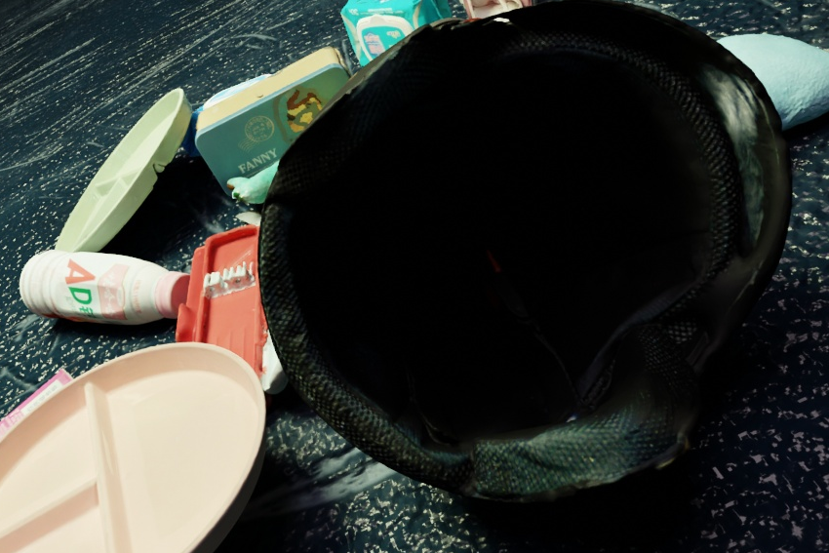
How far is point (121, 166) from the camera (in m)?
0.96
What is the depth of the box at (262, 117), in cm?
91.8
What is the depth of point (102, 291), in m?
0.80
